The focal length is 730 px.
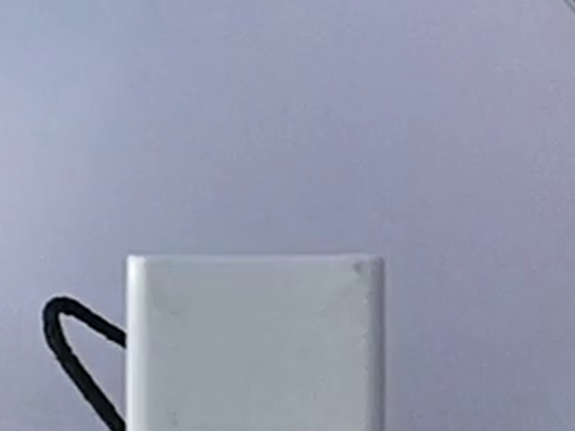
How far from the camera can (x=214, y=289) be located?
0.079 meters

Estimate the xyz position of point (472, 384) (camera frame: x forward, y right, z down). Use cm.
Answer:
(67.0, 17.7, 16.1)

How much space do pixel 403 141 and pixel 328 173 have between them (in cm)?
8.3

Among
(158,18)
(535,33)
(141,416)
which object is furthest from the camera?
(535,33)

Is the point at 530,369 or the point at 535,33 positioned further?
the point at 535,33

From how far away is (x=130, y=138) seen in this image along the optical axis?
649 mm

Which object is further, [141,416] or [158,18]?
[158,18]

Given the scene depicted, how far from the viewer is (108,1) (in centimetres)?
66.4

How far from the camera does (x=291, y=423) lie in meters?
0.077

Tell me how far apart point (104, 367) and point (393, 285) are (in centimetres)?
27.0

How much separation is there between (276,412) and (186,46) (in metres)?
0.628

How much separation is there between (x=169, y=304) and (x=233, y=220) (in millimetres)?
576

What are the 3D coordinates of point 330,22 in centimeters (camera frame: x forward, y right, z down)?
(70.1, 4.3, -18.9)

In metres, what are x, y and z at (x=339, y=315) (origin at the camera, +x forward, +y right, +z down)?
(0.079, 0.006, 0.011)

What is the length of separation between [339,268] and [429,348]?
61.3 centimetres

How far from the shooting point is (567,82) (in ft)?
2.436

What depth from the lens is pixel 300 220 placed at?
0.665 metres

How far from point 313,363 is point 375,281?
0.038 ft

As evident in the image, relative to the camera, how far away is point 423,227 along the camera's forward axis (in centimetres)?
68.5

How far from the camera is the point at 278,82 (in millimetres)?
682

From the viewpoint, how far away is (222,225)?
0.652m

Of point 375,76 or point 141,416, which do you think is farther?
point 375,76

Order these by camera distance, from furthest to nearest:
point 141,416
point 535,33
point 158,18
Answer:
point 535,33, point 158,18, point 141,416
